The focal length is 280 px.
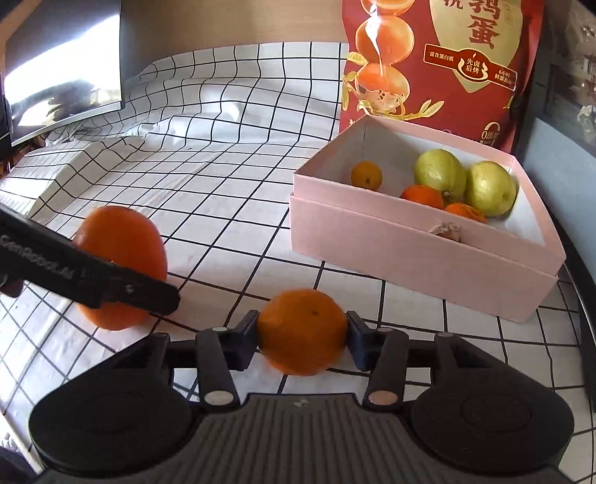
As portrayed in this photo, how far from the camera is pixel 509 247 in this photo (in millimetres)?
135

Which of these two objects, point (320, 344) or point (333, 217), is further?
point (333, 217)

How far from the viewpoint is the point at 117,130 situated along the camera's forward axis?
19.16 inches

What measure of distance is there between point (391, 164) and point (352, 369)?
0.853 ft

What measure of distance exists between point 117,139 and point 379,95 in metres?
0.453

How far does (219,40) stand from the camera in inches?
15.27

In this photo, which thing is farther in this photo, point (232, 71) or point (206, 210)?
point (232, 71)

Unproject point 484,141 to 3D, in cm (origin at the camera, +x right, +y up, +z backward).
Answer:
(22.7, 13.6, -26.8)

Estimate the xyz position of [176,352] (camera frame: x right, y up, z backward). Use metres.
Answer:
(-0.042, -0.034, -0.082)

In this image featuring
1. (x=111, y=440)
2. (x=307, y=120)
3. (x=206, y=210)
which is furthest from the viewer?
(x=307, y=120)

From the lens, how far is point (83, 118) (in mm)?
403

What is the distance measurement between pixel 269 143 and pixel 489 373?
0.417 meters

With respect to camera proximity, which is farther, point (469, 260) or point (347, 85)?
point (347, 85)

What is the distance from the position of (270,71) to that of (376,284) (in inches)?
16.31

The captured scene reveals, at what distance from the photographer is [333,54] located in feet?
1.186

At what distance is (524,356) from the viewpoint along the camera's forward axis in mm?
138

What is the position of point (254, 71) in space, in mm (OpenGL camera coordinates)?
(-82, 321, -415)

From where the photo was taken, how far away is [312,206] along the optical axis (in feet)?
0.608

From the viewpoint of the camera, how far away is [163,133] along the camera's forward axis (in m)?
0.424

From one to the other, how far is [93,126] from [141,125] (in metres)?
0.222

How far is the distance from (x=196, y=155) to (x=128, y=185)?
115 millimetres

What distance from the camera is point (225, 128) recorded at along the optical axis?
1.327ft

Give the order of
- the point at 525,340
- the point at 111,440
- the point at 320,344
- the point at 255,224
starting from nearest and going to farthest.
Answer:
the point at 111,440 → the point at 320,344 → the point at 525,340 → the point at 255,224
